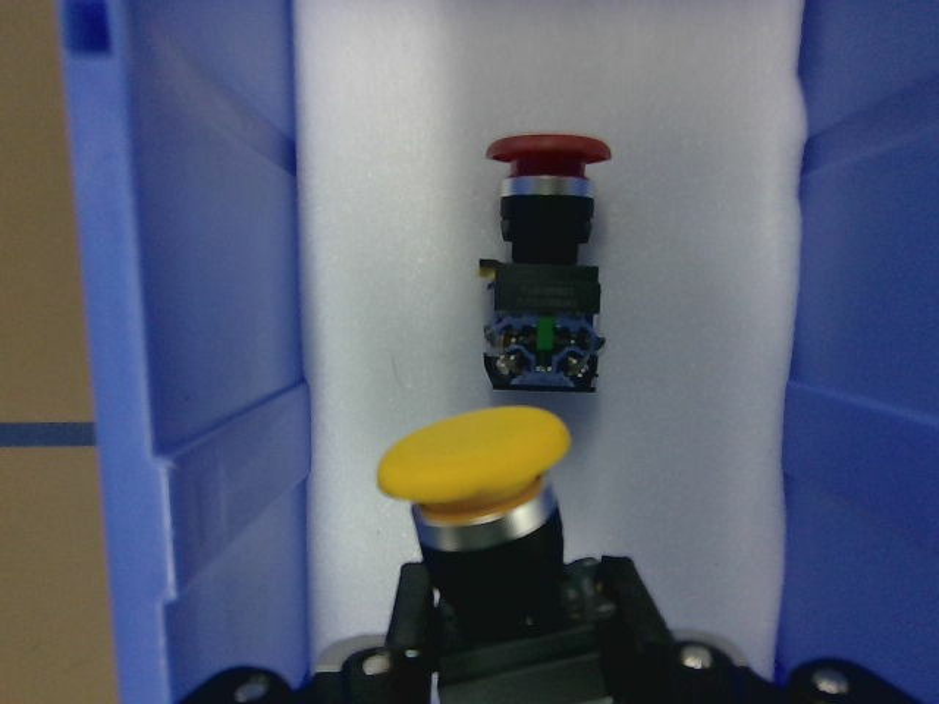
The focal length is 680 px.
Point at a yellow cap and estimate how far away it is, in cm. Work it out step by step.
Pixel: (477, 458)
Opposite edges: (379, 484), (568, 437)
Size in the image = sqrt((568 - 379)**2 + (484 - 437)**2) = 195 px
Real size ~ 4.2 cm
Distance from the camera = focal length * real size / size in the image = 680 * 4.2 / 195 = 14.6 cm
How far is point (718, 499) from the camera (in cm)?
24.6
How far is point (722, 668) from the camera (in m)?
0.11
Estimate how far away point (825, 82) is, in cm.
21.8
